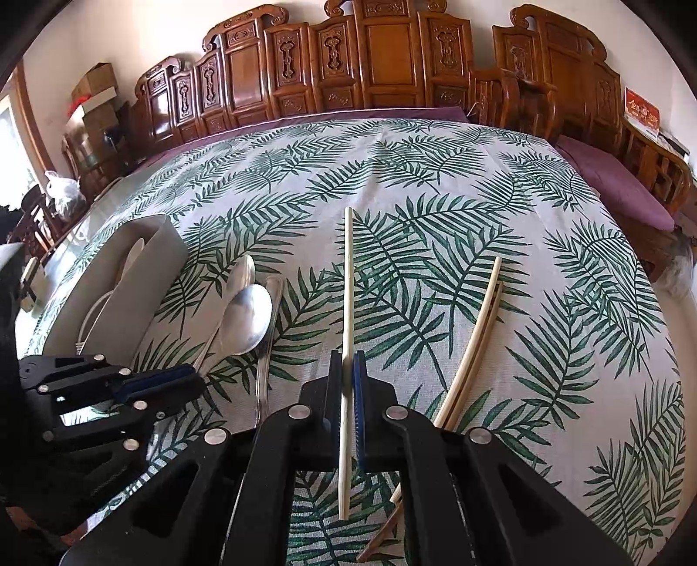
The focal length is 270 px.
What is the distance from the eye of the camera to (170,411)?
0.389 feet

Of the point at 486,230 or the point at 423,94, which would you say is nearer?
the point at 486,230

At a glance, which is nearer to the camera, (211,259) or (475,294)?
(475,294)

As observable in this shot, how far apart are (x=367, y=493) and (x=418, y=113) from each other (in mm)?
1088

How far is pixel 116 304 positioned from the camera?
6.53 inches

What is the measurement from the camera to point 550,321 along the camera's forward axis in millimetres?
157

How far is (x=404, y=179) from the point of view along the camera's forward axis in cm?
29.3

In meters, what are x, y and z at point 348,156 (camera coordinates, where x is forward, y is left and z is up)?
(0.354, -0.002, 0.199)

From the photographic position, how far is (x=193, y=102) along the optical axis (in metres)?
1.053

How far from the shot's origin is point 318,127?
47.4 centimetres

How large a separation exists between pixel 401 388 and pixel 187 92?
1778 mm

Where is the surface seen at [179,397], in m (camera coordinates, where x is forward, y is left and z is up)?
(0.127, 0.098, -0.061)

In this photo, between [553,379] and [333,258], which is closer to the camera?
[553,379]

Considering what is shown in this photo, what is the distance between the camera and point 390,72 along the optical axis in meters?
0.824

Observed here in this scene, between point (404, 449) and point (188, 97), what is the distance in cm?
178.6

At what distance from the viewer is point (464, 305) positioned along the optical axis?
0.179 m

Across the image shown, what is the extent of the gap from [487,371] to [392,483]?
0.288ft
